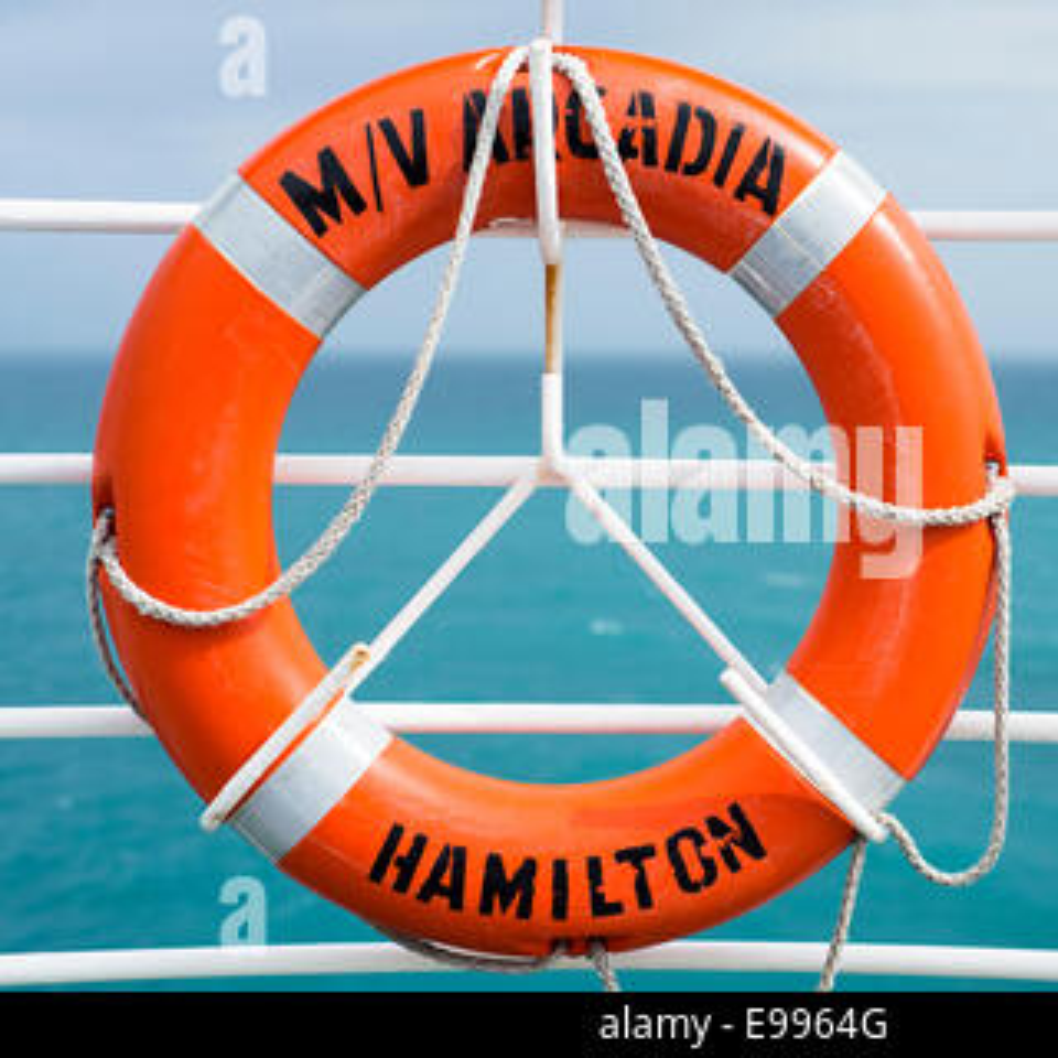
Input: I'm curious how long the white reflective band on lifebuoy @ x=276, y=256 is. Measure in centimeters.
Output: The actual length of the white reflective band on lifebuoy @ x=276, y=256 is close to 14 cm.
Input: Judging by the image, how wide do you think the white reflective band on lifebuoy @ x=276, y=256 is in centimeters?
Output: In reality, the white reflective band on lifebuoy @ x=276, y=256 is 6 cm wide.
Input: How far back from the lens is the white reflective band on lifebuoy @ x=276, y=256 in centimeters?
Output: From the viewpoint of this photo, the white reflective band on lifebuoy @ x=276, y=256 is 185 cm away.
